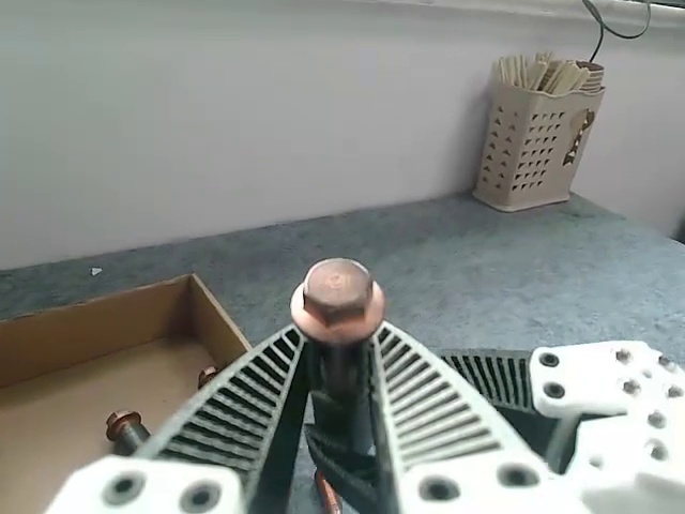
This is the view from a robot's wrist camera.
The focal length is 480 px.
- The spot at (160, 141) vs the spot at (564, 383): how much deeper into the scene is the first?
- 31.7 centimetres.
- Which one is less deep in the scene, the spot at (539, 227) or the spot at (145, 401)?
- The spot at (145, 401).
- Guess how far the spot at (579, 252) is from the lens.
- 57.8 centimetres.
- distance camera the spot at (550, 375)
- 13.1 centimetres.
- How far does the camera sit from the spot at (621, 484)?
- 9.9 centimetres.
